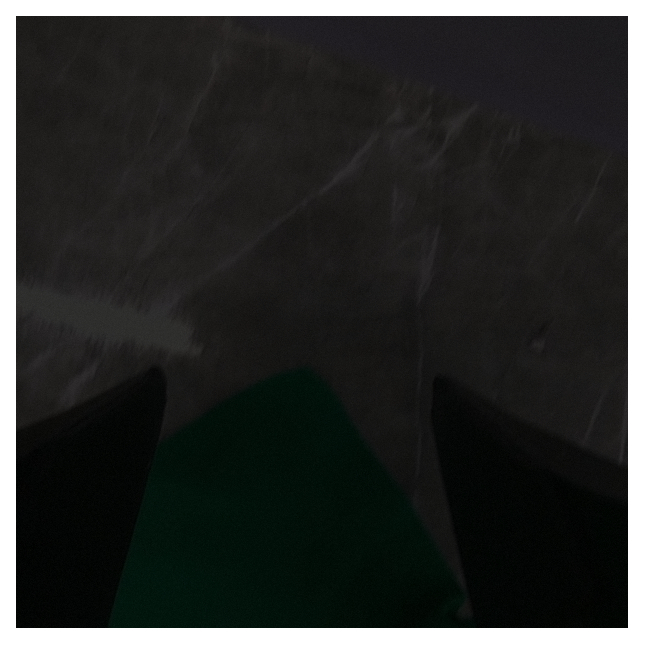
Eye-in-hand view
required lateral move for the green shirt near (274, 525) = Left
